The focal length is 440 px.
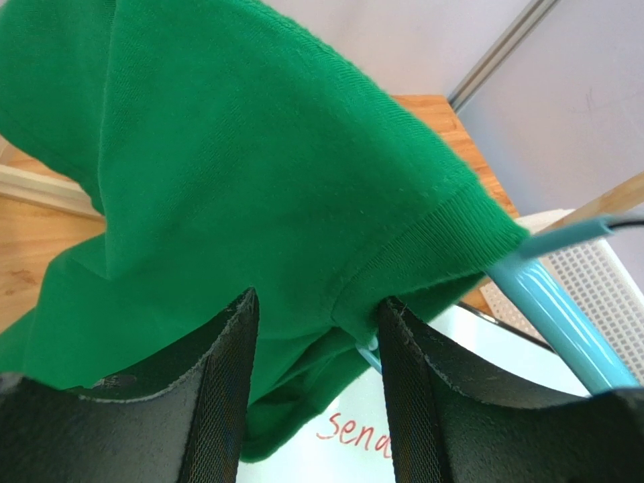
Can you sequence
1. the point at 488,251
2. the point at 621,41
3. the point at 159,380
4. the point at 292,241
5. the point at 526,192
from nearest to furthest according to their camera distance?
the point at 159,380 → the point at 488,251 → the point at 292,241 → the point at 621,41 → the point at 526,192

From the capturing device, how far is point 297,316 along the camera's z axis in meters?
0.151

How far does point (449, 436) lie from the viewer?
0.222 feet

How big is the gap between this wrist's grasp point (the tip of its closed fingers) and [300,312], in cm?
0.7

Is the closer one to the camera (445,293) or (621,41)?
(445,293)

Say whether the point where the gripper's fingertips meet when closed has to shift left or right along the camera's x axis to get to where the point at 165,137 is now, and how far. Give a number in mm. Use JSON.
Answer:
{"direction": "left", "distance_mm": 51}

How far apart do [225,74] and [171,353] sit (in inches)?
3.10

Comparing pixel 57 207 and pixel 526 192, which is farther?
pixel 526 192

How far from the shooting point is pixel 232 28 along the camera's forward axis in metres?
0.118

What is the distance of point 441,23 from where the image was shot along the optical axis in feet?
2.438

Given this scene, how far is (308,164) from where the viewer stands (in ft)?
0.407

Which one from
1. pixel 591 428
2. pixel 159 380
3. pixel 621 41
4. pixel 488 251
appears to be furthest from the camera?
pixel 621 41

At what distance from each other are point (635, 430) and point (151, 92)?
146mm

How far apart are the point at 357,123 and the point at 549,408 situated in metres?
0.085

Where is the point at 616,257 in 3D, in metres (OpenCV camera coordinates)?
(0.523, 0.028, 0.768)

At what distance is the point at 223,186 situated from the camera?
0.467ft

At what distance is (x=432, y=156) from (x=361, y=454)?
349 mm

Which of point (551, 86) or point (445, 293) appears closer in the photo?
point (445, 293)

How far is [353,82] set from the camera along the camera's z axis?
112 mm

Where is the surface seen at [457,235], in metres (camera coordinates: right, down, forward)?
(0.034, -0.002, 0.110)

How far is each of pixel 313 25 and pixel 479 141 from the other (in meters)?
0.500

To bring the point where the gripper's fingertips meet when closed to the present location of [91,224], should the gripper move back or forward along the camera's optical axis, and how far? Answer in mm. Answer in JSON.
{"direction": "forward", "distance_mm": 348}

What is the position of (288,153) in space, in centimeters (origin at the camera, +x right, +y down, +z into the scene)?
(-1.0, -2.5, 12.6)

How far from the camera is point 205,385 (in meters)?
0.081

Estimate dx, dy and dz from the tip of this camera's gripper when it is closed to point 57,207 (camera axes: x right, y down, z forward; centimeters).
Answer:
(-29.4, -5.8, 33.1)

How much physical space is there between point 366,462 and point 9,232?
1.418 ft

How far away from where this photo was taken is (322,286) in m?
0.141
